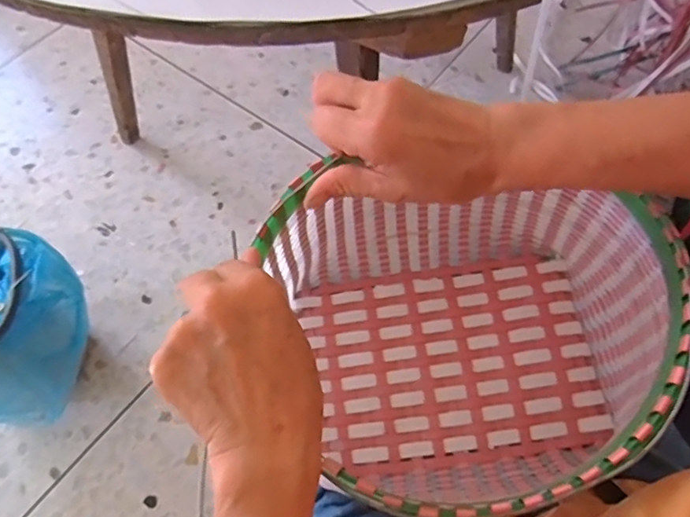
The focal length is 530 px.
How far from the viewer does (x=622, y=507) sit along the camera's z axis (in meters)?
0.271

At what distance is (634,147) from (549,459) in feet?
0.927

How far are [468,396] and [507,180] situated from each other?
23.6 cm

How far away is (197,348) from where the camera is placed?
25.1 cm

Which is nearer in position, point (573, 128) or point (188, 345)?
point (188, 345)

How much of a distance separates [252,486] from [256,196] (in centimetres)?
90.7

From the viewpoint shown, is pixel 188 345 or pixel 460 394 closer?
pixel 188 345

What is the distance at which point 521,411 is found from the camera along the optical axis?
0.460 meters

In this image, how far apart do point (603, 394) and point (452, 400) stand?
0.131 metres

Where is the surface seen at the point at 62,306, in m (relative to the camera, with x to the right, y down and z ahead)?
(-0.413, 0.070, 0.780)

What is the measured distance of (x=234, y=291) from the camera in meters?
0.254

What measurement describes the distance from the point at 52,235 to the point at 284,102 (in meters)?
0.563

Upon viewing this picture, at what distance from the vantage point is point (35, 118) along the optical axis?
1.216 metres

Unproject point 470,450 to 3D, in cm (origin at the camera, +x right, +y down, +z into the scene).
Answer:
(11.0, 16.8, 45.4)

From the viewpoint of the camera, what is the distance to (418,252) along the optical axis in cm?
51.4

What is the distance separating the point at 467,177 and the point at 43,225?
39.91 inches

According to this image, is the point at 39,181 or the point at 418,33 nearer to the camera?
the point at 418,33

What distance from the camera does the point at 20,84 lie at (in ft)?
4.130

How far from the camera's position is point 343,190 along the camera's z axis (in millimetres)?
336

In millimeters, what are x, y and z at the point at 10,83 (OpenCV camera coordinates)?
(-787, -412, 1266)

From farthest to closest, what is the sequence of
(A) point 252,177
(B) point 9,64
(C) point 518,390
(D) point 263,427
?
(B) point 9,64
(A) point 252,177
(C) point 518,390
(D) point 263,427

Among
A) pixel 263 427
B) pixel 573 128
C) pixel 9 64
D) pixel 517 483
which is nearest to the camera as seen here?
pixel 263 427

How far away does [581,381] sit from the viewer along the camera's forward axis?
460mm
